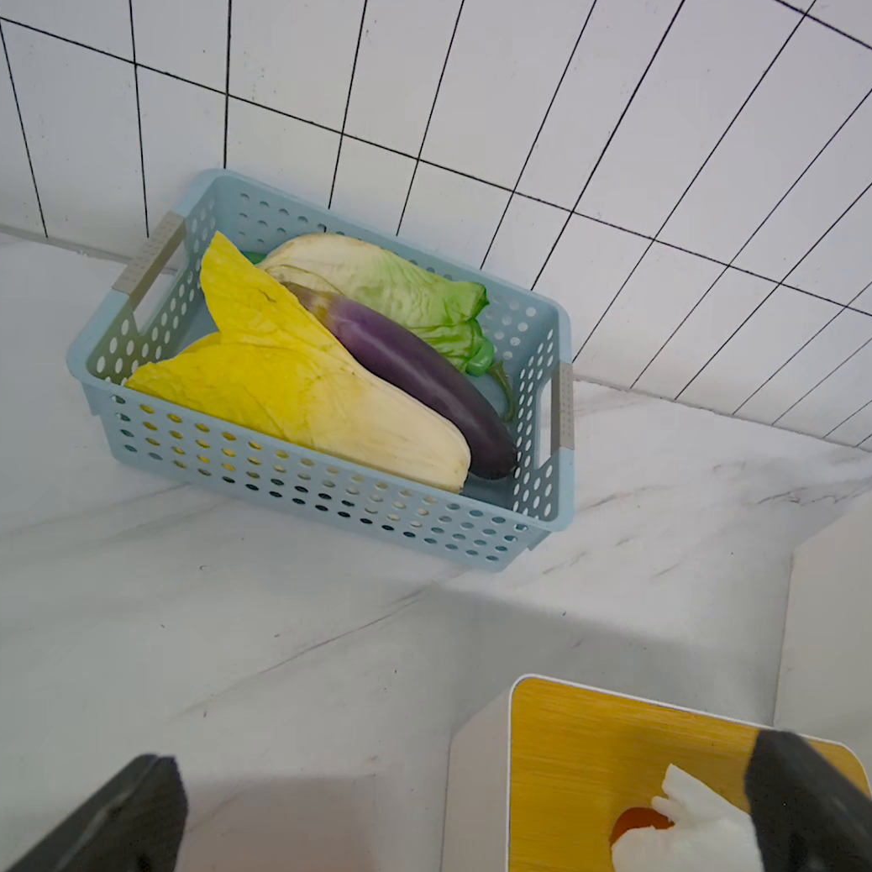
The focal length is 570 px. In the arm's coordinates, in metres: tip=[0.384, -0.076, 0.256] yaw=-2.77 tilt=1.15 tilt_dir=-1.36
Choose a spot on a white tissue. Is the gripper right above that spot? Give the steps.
White tissue: at (691, 853)
Going straight down, the gripper lands at: (265, 866)
Error right in the picture ≈ 0.183 m
Error up in the picture ≈ 0.004 m
Picture right, in the arm's axes = (cos(yaw), sin(yaw)) = (cos(-2.77), sin(-2.77)) = (-0.932, -0.363)
Picture up, in the arm's axes = (-sin(yaw), cos(yaw)) = (0.363, -0.932)
Move = error right × picture right + error up × picture up = 0.183 × (-0.932, -0.363) + 0.004 × (0.363, -0.932) = (-0.169, -0.070) m
Target = tip + move = (0.384, -0.076) + (-0.169, -0.070) = (0.215, -0.146) m
Length of the move = √((-0.169)² + (-0.070)²) = 0.183 m
Lined up (within 0.02 m)? 0.183 ≥ 0.02, so no
